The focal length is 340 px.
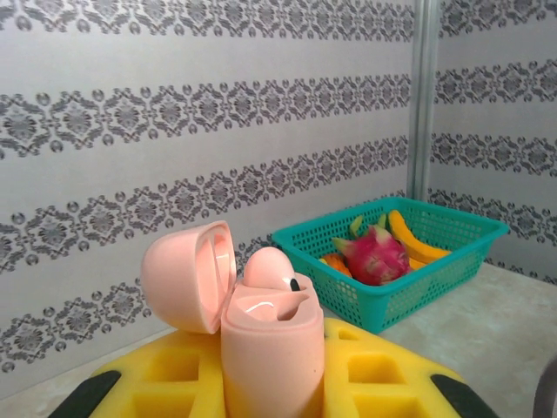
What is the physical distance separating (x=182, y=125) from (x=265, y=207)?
0.677 ft

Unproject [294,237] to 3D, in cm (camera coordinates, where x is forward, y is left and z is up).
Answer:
(65.5, -4.2, -4.8)

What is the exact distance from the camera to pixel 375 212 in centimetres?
75.2

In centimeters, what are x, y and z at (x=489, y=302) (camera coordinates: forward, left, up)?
(55.8, -35.7, -14.9)

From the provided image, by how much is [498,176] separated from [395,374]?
0.780m

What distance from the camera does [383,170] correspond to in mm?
788

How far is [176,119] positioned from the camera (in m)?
0.497

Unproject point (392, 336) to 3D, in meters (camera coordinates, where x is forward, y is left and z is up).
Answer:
(0.500, -0.177, -0.183)

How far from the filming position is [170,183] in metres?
0.512

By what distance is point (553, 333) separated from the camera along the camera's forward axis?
48.1 centimetres

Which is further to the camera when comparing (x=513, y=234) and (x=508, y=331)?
(x=513, y=234)

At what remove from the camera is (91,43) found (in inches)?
16.44

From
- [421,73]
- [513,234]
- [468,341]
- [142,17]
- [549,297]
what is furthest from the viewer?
[421,73]

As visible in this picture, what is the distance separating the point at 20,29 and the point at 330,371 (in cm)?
48.8

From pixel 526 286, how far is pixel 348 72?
503 mm

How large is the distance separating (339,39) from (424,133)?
312 millimetres

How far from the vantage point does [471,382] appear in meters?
0.413

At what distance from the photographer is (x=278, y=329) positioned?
6.0 centimetres

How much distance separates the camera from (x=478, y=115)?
0.703 metres

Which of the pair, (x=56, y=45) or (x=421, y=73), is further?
(x=421, y=73)

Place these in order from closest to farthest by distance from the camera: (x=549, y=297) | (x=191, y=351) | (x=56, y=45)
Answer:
(x=191, y=351) → (x=56, y=45) → (x=549, y=297)

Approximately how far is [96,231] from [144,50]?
9.91 inches
